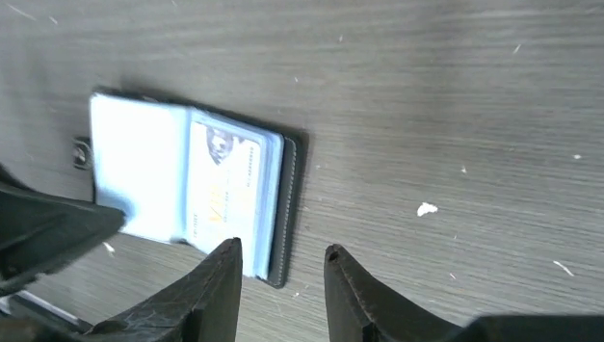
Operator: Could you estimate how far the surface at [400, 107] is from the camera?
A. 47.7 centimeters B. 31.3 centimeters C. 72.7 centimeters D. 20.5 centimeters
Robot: D.
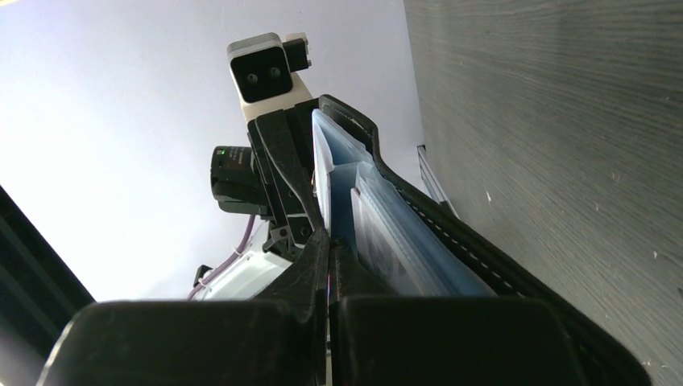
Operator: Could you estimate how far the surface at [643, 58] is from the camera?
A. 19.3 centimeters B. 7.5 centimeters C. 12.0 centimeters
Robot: C.
